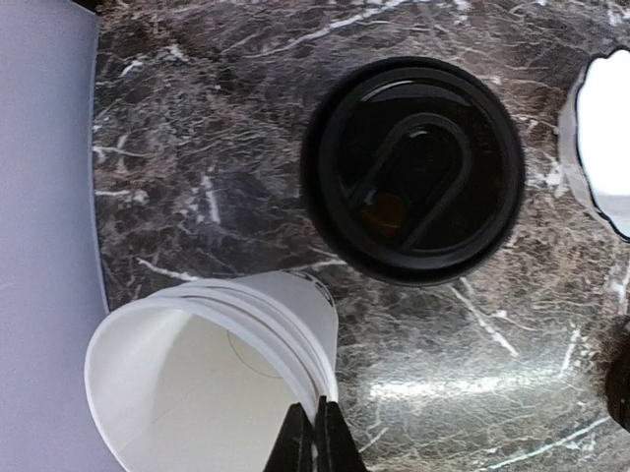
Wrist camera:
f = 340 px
Prompt: Quick one: the spot at <131, 177> nearer the lens than the spot at <444, 119>? Write 1 for yes and 0 for no.
Response: 0

Prompt: Of the spot at <248, 166> and the spot at <380, 138>, which has the smaller depth?
Response: the spot at <380, 138>

Prompt: So how far is the spot at <181, 442> from the spot at <129, 437>, in cm?
Response: approx 2.7 cm

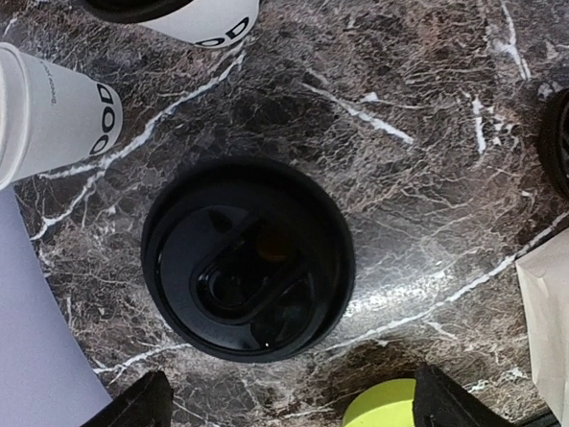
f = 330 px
Prompt: Quick one: the spot at <426, 185> nearer the lens than the spot at <120, 309>? Write 1 for yes and 0 for no.
Response: 1

Prompt: Of the spot at <31, 332> and the spot at <385, 323>, which has the smaller depth?
Response: the spot at <385, 323>

Prompt: So how far is the spot at <120, 309> from the spot at <31, 332>, in cm?
Response: approx 14.4 cm

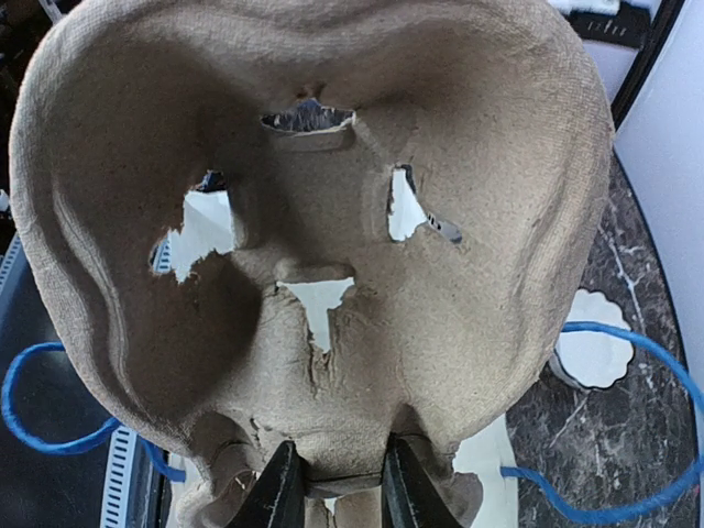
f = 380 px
Prompt: Quick one: the spot at <287, 406> nearer the lens than the spot at <668, 281>? Write 1 for yes and 0 for no.
Response: 1

Prompt: Of the spot at <620, 380> and the spot at <510, 391>, which has the smaller depth?
Response: the spot at <510, 391>

Prompt: So how far is the spot at <668, 281> from the spot at <287, 406>, in cm?
Response: approx 70.9 cm

